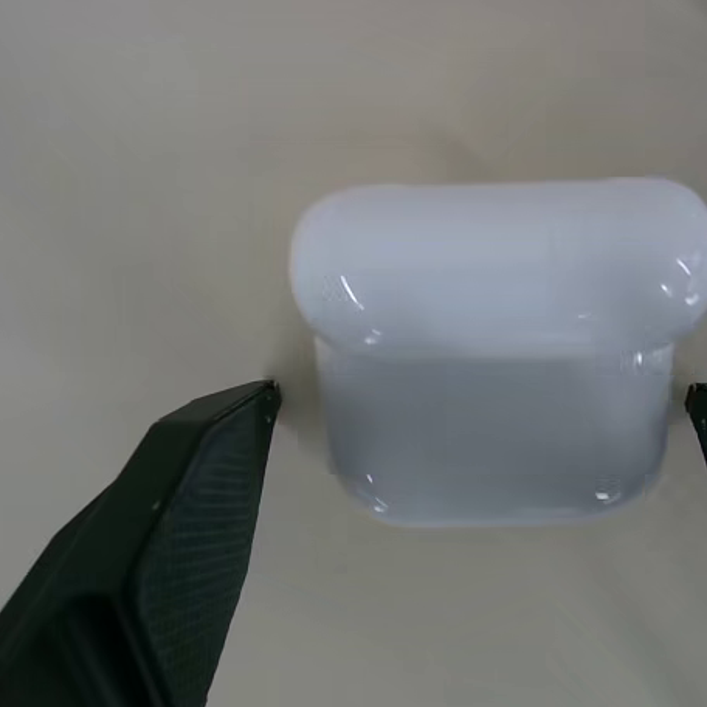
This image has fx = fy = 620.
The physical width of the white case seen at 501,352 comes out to 4.8 centimeters.
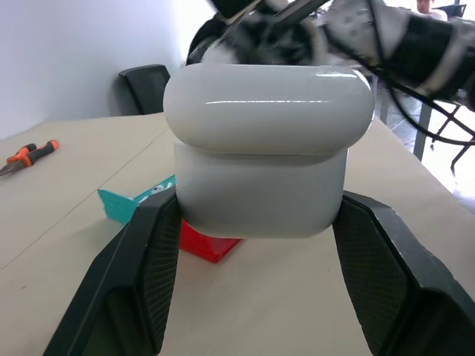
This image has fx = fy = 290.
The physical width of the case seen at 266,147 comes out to 4.8 centimeters.
